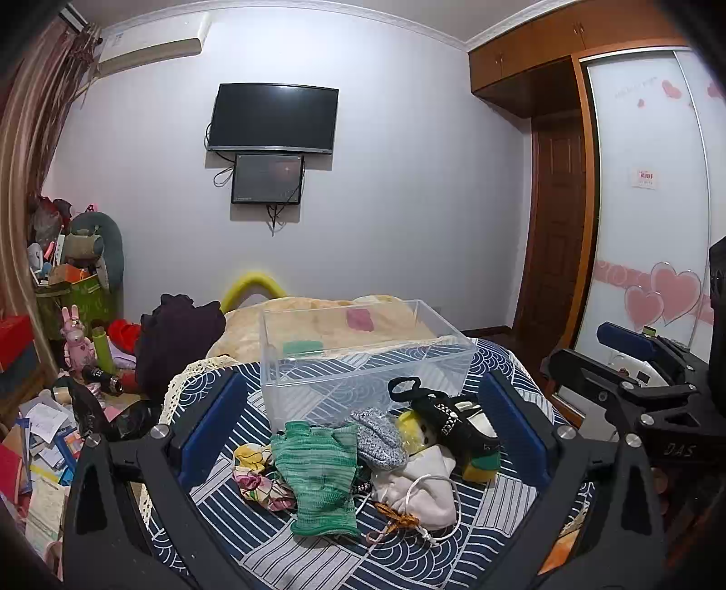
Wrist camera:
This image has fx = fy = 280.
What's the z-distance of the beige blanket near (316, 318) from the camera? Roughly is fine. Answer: ~41 centimeters
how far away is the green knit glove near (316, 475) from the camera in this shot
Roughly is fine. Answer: ~19 centimeters
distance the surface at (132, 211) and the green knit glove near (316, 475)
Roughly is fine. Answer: ~182 centimeters
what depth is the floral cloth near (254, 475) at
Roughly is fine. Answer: ~20 centimeters
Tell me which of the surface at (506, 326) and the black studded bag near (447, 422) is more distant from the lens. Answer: The surface at (506, 326)
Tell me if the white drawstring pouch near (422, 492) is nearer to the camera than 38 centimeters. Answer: Yes
